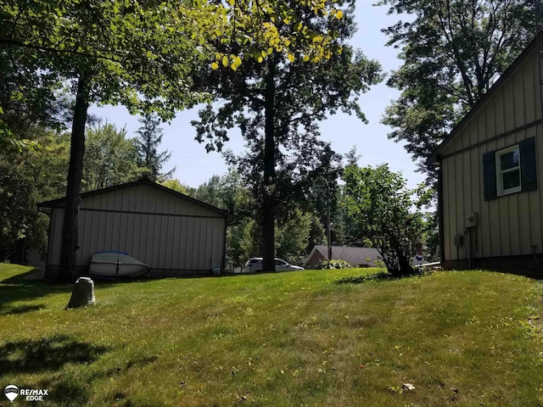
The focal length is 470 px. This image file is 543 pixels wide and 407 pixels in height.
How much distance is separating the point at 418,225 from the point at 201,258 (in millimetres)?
11923

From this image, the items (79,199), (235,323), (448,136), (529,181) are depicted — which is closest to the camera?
(235,323)

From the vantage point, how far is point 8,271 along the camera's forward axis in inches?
916

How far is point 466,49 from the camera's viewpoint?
79.3 feet

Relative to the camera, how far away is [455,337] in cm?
552

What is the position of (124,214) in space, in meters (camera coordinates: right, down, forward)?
(-6.24, 0.45, 19.80)

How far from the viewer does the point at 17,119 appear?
1855cm

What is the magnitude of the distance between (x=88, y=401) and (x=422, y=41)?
26029 millimetres

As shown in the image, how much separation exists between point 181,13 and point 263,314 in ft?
16.0

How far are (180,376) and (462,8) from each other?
26.2 m

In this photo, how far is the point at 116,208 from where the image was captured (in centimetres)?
1975

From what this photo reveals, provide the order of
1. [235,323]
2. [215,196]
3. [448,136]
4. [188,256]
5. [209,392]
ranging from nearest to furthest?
[209,392], [235,323], [448,136], [188,256], [215,196]

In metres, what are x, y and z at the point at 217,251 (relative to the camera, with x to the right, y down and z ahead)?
(-2.40, 2.14, 20.80)

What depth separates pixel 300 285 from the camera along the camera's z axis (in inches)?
413

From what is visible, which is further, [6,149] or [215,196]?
[215,196]

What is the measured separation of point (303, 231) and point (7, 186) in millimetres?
31614

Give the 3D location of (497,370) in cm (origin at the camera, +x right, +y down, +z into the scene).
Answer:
(223, 165, 461)

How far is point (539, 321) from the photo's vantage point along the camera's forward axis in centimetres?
573

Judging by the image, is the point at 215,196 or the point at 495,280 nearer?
the point at 495,280

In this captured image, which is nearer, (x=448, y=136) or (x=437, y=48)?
(x=448, y=136)

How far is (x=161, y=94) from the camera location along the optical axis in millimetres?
9266

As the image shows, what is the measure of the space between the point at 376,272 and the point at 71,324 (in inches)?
281

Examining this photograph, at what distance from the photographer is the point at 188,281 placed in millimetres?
14242
